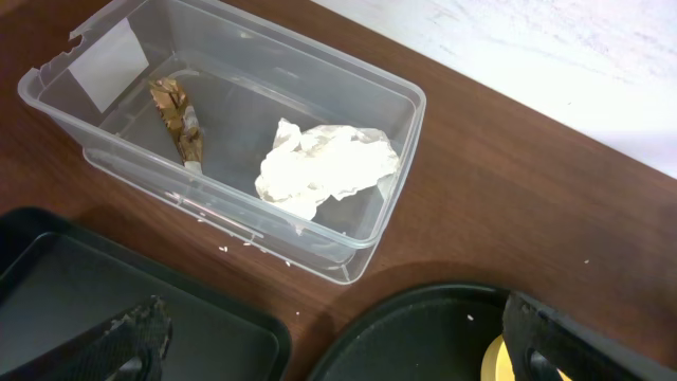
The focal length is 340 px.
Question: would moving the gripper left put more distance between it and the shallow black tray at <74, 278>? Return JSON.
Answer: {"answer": false}

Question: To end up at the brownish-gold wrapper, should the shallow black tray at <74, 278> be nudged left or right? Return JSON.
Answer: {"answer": "right"}

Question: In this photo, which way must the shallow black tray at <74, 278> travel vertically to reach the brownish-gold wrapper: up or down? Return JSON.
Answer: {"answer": "up"}

